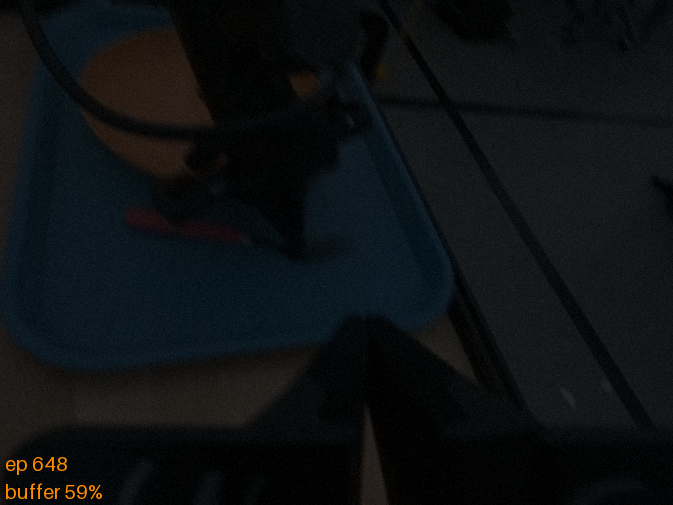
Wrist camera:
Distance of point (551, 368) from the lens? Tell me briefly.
Point (551, 368) is at a depth of 1.48 metres.
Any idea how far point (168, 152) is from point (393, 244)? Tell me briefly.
Measured point to point, point (168, 152) and point (393, 244) are 0.23 metres apart.
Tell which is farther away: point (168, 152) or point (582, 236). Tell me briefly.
Of the two, point (168, 152) and point (582, 236), the farther is point (582, 236).
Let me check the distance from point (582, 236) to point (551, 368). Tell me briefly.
A straight line from point (582, 236) to point (551, 368) would be 0.71 metres long.
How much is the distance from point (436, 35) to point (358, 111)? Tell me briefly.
The distance separating point (436, 35) and point (358, 111) is roughly 2.67 metres.
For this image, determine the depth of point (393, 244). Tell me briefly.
The z-distance from the camera to point (393, 244) is 0.44 metres.
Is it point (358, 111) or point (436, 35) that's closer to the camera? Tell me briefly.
Out of point (358, 111) and point (436, 35), closest to the camera is point (358, 111).
